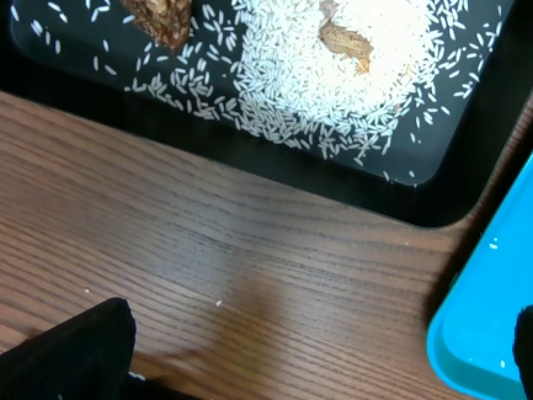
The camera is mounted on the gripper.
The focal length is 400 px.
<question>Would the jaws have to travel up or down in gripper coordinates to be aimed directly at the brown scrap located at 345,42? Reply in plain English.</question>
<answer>In the gripper frame, pointing straight at the brown scrap located at 345,42 requires the gripper to move up.</answer>
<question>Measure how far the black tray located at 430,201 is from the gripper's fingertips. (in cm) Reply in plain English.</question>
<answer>Right now, the black tray located at 430,201 is 15.0 cm from the gripper tips.</answer>
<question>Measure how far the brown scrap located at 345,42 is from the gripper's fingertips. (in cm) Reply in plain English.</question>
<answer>Right now, the brown scrap located at 345,42 is 15.3 cm from the gripper tips.</answer>
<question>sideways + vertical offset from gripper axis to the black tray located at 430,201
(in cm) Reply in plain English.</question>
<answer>The alignment correction needed for the black tray located at 430,201 in the tool frame is 6.0 cm right and 4.1 cm down.</answer>
